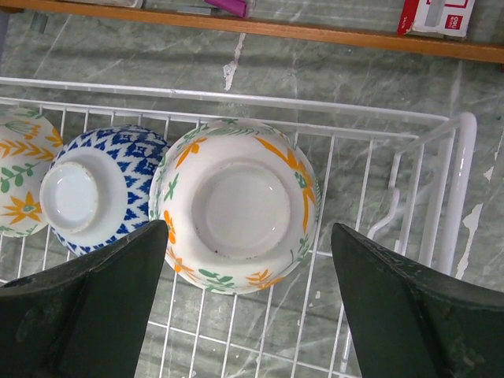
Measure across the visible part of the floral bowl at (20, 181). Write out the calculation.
Physical size: about 11.1 cm
Edges: (31, 110), (31, 234)
Size in pixels = 234 - 110 = 124 px
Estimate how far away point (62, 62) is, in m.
0.328
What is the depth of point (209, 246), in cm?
16.7
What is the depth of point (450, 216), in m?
0.115
